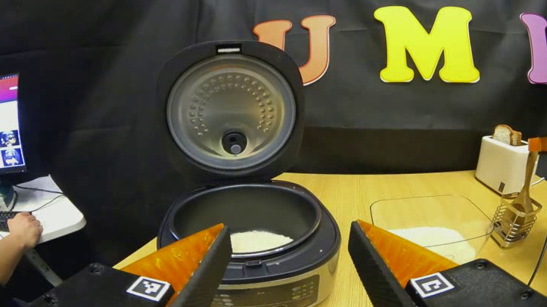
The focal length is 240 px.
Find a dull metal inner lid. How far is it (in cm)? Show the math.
Position in the image: (231, 106)
Opposite edges: (166, 111), (295, 111)
Size in the image = 295 - 166 = 129 px
Physical size: about 19.3 cm
Depth = focal length * physical size / size in the image = 240 * 19.3 / 129 = 35.9 cm
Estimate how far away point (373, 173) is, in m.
0.773
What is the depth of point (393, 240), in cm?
10.8
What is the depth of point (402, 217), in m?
0.463
